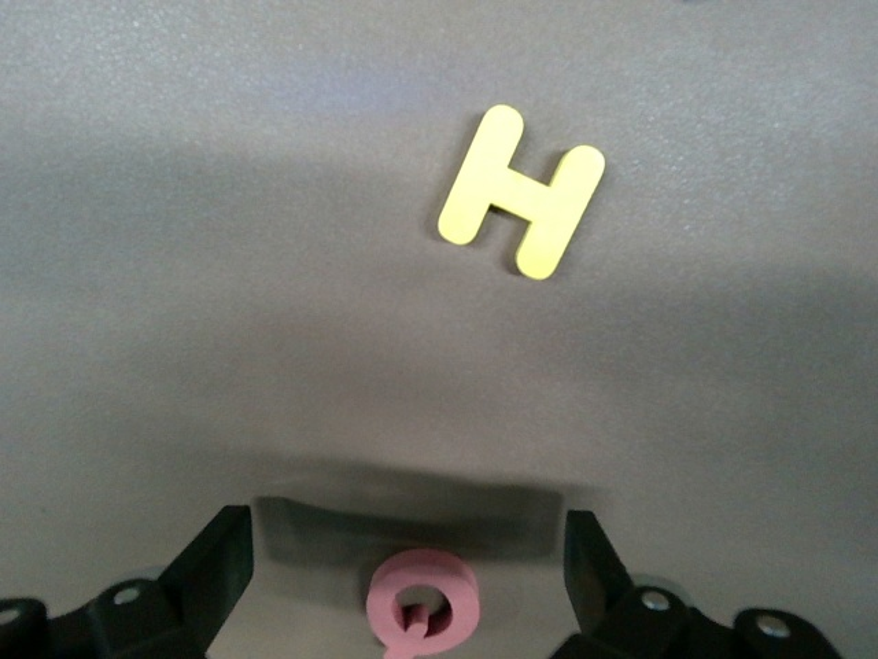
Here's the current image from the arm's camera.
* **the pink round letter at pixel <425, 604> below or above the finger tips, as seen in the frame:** below
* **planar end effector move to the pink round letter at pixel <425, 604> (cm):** right by 0.5 and down by 1.9
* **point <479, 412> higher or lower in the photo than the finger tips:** higher
